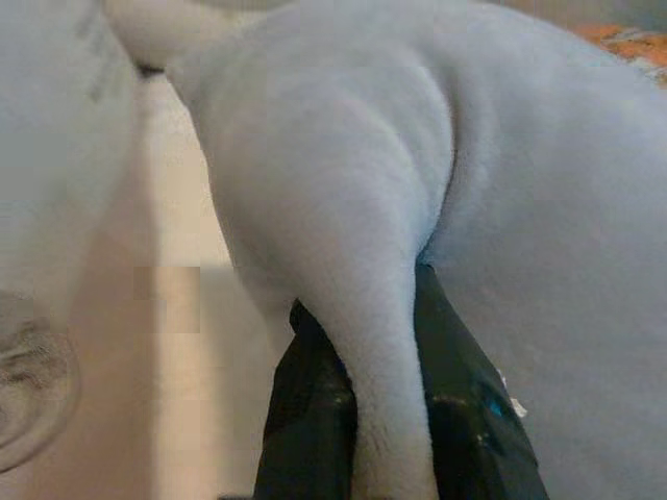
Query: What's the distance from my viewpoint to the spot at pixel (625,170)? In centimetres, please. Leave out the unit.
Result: 9.6
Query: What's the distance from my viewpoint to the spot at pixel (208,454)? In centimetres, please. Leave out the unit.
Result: 28.6
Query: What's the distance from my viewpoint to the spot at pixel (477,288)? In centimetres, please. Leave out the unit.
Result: 9.5
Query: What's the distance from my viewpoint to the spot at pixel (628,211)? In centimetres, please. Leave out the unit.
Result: 9.3
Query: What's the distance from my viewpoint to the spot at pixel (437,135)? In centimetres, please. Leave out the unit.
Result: 8.8
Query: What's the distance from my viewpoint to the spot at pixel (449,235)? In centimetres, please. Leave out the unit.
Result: 9.2
